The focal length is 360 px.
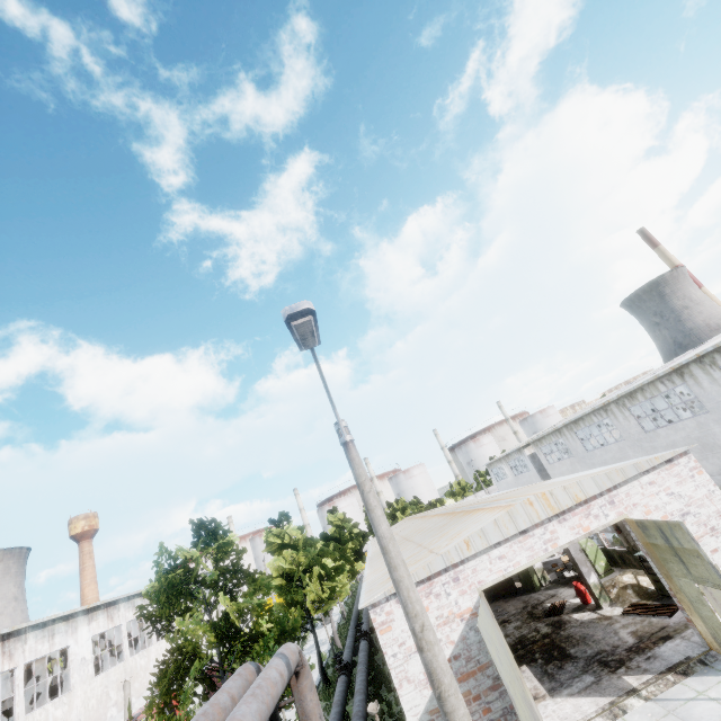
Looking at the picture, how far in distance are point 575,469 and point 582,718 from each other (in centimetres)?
3097

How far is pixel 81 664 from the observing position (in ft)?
82.7

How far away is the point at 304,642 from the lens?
1303 inches

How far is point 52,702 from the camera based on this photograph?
73.4 ft

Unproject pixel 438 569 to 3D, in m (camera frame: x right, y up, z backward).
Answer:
(2.50, -6.68, -11.52)

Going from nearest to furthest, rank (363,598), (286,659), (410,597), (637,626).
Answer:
(410,597) < (286,659) < (363,598) < (637,626)

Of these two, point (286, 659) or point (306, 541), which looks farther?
point (306, 541)

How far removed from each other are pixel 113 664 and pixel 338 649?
4455 cm

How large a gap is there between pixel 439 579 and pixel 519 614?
11.3 meters

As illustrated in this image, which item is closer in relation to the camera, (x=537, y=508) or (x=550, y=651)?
(x=537, y=508)

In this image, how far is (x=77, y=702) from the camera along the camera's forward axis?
23.9 metres

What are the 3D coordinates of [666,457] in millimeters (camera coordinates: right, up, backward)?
(10778, -3434, -12703)

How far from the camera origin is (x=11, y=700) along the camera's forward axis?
48.3m

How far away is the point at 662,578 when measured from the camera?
11547 millimetres

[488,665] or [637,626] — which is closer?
[488,665]

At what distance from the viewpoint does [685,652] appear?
11.0 metres

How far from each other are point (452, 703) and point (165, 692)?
8108mm

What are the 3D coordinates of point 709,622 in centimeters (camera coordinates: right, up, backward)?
(993, -746, -1027)

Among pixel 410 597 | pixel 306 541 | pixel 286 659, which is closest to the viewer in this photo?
pixel 410 597

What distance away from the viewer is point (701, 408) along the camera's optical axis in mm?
39125

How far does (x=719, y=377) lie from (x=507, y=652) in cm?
2055

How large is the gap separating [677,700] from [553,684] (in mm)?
3830

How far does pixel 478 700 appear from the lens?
10.4 meters
